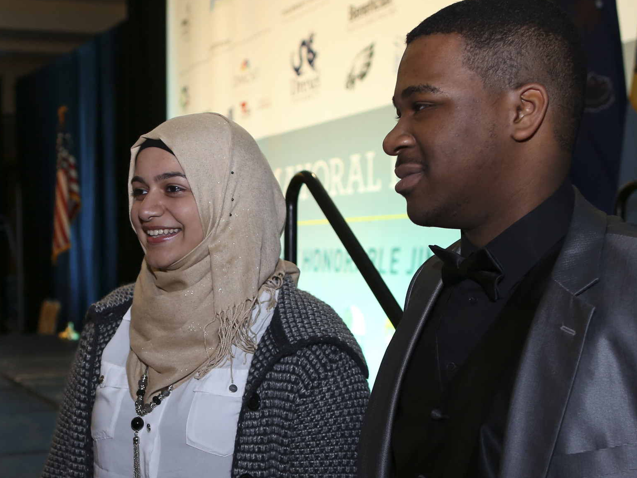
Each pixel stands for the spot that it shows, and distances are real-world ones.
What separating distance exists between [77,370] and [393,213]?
9.40ft

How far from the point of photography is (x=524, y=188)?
1290 mm

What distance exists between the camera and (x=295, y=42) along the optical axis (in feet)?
17.6

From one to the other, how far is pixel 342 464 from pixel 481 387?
13.1 inches

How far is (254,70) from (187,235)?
4.48 metres

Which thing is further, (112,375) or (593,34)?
(593,34)

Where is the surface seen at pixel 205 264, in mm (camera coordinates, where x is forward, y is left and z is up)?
(1515, 196, -45)

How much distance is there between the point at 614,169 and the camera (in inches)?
127

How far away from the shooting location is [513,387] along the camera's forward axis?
3.70ft

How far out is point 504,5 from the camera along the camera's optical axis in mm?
1309

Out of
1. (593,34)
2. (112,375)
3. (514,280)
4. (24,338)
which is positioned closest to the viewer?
(514,280)

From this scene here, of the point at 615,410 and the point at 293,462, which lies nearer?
the point at 615,410

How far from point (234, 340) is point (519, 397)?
55 centimetres

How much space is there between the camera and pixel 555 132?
130 cm

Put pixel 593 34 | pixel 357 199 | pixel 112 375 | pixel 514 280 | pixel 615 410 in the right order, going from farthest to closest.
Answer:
pixel 357 199, pixel 593 34, pixel 112 375, pixel 514 280, pixel 615 410

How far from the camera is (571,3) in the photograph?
11.1 feet

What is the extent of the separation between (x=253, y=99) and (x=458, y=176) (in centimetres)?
467

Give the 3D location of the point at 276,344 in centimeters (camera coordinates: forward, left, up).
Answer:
(146, 7, -18)

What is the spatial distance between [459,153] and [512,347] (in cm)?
29

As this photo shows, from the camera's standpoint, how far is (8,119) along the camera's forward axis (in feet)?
47.6

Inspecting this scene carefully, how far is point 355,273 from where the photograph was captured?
186 inches

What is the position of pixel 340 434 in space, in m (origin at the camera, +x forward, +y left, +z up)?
(1.43, -0.04, -0.32)
